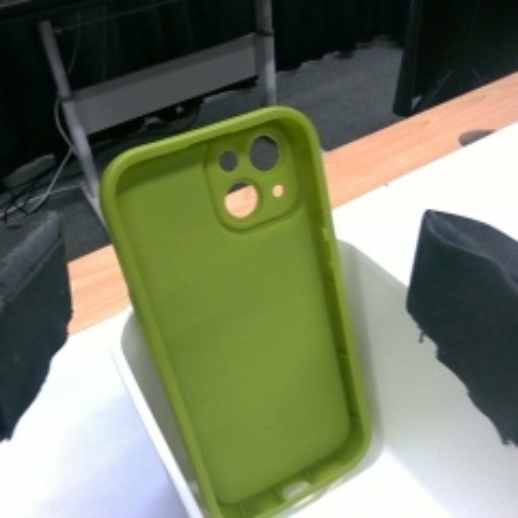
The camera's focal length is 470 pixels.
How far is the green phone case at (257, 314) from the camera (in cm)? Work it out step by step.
Real span ~ 7.5 cm
Edges: (149, 348), (341, 289)
Apparent span = sqrt((341 - 149)**2 + (348 - 289)**2) = 201 px
Depth = focal length * real span / apparent span = 470 * 7.5 / 201 = 17.5 cm
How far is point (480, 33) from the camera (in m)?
1.281
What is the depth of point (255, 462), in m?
0.189
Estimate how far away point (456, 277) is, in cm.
8.9
